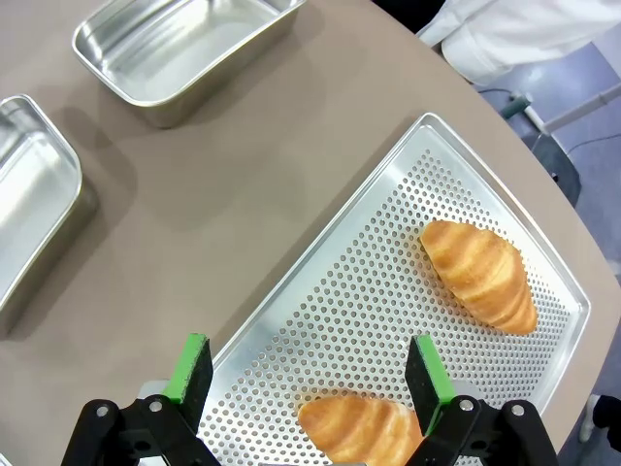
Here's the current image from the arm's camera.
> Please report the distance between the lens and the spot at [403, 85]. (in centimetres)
31.2 centimetres.
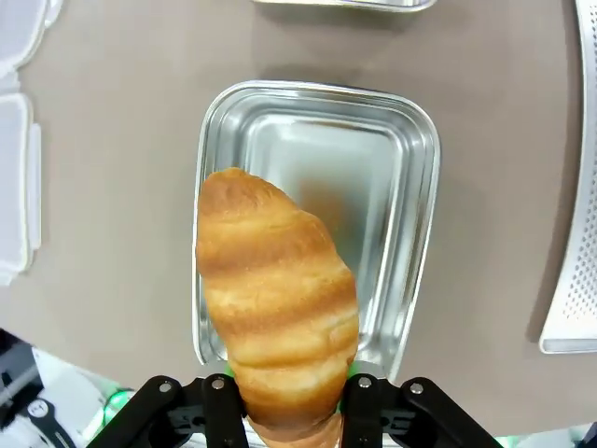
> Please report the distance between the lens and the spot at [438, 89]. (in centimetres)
19.8 centimetres.
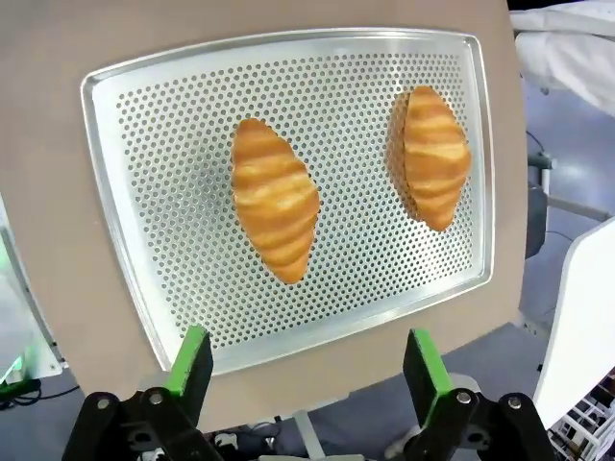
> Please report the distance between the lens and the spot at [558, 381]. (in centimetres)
61.1 centimetres.
